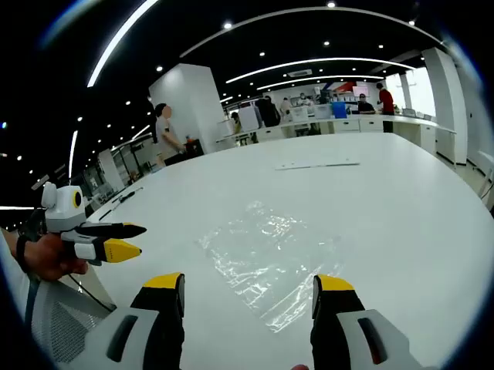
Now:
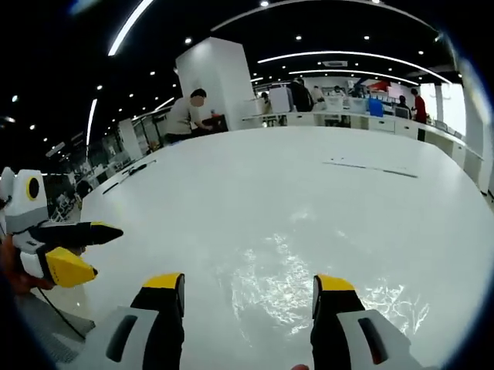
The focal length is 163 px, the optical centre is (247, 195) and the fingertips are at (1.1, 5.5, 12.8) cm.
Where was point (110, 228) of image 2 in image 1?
[138, 227]
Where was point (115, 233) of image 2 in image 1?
[140, 230]
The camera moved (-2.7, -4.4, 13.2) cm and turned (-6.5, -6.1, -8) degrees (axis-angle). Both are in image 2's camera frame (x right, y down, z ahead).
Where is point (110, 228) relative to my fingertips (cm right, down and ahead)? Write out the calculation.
Match in image 1: (138, 227)
Lens distortion: too large to triangulate
Depth by eye ≈ 14.6 cm
Right of the camera ≈ -17.1 cm
Down from the camera ≈ 4.2 cm
From the fingertips = (right, down, depth) − fingertips = (-17.1, 4.2, 14.6) − (1.1, 5.5, 12.8) = (-18.2, -1.3, 1.8) cm
If I closed now, would that point be between the fingertips? no
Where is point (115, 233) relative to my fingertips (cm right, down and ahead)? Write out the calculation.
Match in image 1: (140, 230)
Lens distortion: too large to triangulate
Depth by eye ≈ 15.0 cm
Right of the camera ≈ -16.7 cm
Down from the camera ≈ 4.8 cm
From the fingertips = (right, down, depth) − fingertips = (-16.7, 4.8, 15.0) − (1.1, 5.5, 12.8) = (-17.8, -0.7, 2.2) cm
If I closed now, would that point be between the fingertips? no
